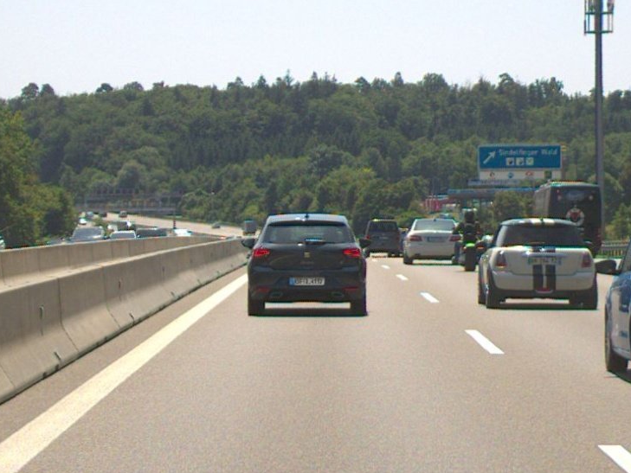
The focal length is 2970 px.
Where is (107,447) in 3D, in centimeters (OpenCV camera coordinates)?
(-130, 132, 1858)

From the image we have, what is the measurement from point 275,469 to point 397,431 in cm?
310

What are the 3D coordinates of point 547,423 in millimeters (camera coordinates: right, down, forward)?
(1620, 1297, 20727)

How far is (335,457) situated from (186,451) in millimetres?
1014

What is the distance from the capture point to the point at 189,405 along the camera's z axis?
22.4 metres

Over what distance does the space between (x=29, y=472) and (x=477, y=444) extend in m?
3.45

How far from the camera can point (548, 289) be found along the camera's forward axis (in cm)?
4385

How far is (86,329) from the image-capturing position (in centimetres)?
2917

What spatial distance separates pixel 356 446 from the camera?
737 inches

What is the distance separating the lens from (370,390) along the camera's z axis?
80.5 ft

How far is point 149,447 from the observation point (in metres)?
18.6

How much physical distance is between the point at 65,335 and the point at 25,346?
3.02 meters

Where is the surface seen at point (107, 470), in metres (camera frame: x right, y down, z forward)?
(-1.19, 1.33, 16.99)

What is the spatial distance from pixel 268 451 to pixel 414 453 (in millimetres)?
897

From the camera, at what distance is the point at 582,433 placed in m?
19.9

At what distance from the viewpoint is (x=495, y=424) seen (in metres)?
20.5

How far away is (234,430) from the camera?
2016 centimetres

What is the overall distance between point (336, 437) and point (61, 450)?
2.06 m
